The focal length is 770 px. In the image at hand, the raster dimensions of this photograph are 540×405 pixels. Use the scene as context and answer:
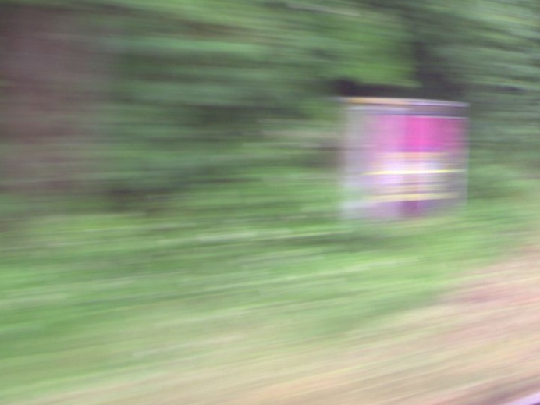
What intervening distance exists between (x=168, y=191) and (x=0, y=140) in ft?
2.88

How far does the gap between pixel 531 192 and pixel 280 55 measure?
291 centimetres

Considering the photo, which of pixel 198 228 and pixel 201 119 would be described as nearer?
pixel 198 228

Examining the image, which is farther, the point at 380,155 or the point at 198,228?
the point at 380,155

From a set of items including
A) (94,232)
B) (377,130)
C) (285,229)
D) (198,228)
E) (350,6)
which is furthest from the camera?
(350,6)

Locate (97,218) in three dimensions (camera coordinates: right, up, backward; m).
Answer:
(-0.90, -0.07, -4.47)

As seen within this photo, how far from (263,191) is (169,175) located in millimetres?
572

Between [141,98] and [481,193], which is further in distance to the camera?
[481,193]

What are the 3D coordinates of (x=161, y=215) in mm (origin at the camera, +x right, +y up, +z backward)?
(-588, -64, -4630)

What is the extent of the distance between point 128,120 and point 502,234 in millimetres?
2698

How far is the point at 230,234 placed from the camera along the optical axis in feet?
13.8

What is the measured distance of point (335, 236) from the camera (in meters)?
4.85

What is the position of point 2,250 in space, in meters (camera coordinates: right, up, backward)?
(-1.26, -0.21, -4.14)

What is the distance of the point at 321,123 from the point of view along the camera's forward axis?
4940 mm

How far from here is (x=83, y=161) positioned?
4.60 metres

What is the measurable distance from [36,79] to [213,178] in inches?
40.9

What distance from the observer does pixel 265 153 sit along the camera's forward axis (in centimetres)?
464

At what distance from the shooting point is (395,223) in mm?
5403

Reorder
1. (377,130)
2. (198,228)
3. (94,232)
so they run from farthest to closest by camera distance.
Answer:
(377,130) → (198,228) → (94,232)

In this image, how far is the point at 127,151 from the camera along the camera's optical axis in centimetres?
432

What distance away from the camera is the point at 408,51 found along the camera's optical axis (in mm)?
6529

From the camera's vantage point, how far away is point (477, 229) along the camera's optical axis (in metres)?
5.56

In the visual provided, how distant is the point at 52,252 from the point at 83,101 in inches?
31.1
